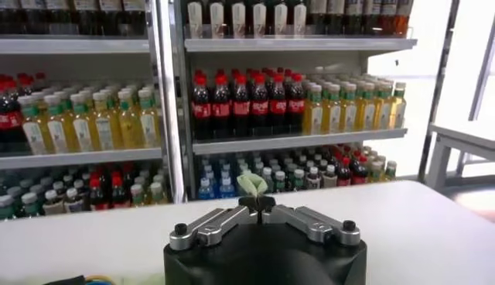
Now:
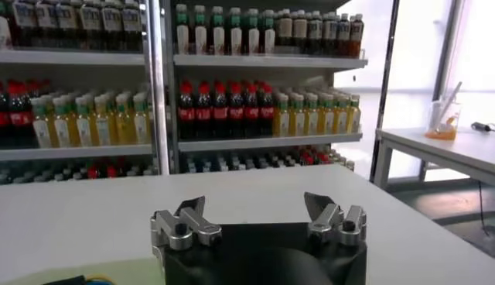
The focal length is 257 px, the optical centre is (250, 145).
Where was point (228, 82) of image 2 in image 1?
[248, 70]
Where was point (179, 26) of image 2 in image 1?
[190, 4]
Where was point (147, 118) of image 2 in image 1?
[155, 117]
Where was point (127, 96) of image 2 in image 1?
[131, 91]
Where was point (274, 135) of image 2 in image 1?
[304, 133]
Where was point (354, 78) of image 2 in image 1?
[397, 62]
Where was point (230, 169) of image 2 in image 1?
[252, 172]
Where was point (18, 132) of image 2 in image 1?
[6, 137]
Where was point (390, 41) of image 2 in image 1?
[453, 13]
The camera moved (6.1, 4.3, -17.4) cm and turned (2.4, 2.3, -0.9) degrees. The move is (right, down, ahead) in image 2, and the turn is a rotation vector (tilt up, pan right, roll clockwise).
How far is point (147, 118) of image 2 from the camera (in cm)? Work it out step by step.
Same point in image 1: (155, 117)
Lens distortion: small
Corrected for the turn = (155, 117) rotated by (-2.4, -2.3, 0.9) degrees = (144, 126)
Disparity in y = 126 - 118 = 8 px, too small to triangulate
Estimated depth ≈ 104.6 cm
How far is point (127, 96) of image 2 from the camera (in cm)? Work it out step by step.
Same point in image 1: (131, 91)
Lens distortion: small
Corrected for the turn = (131, 91) rotated by (-2.4, -2.3, 0.9) degrees = (120, 99)
Disparity in x = 120 - 127 = -7 px, too small to triangulate
Estimated depth ≈ 104.5 cm
